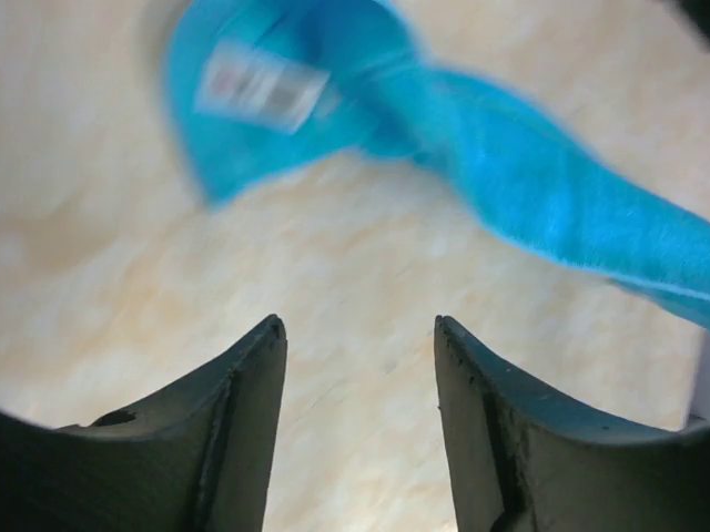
distance from camera to pixel (26, 110) = 18.0cm.
distance from camera to pixel (109, 292) = 20.8cm.
distance from camera to pixel (168, 298) = 22.3cm.
distance from camera to pixel (315, 326) = 27.4cm.
distance from camera to pixel (4, 58) = 17.3cm.
